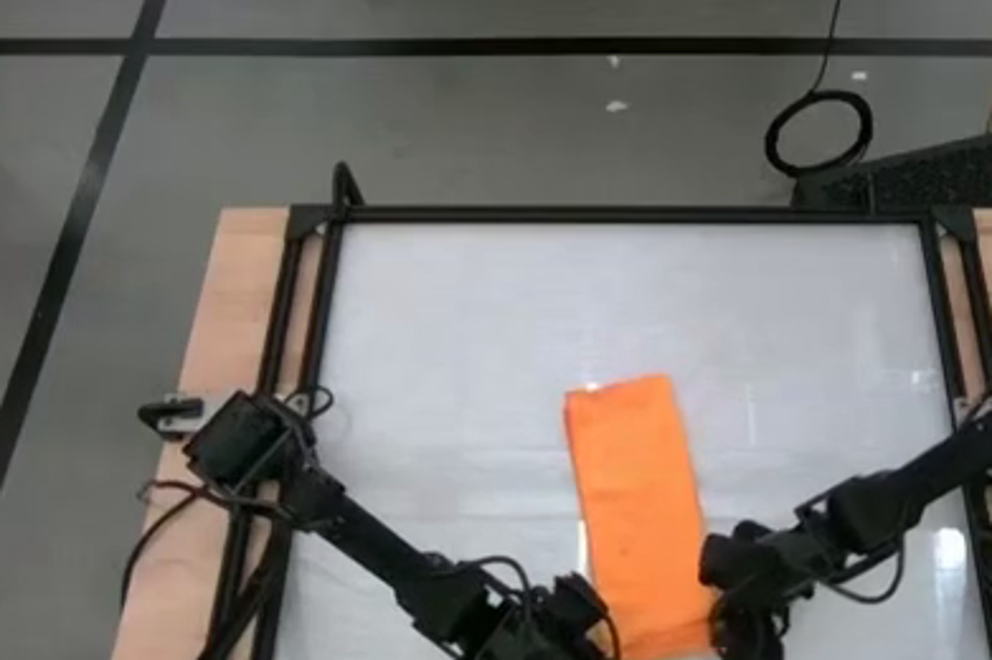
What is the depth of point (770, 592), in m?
0.744
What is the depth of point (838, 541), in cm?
80.0
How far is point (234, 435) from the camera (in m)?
0.668
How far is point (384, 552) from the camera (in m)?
0.711
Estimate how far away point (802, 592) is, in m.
0.828
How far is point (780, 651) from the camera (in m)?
0.819
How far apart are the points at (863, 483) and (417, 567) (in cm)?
42.0
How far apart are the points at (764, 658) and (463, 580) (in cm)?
30.8
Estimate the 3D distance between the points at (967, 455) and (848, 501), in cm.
12.2
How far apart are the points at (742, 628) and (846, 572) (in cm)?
13.1
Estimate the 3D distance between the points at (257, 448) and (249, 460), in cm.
1.2
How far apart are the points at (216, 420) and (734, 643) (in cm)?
52.6
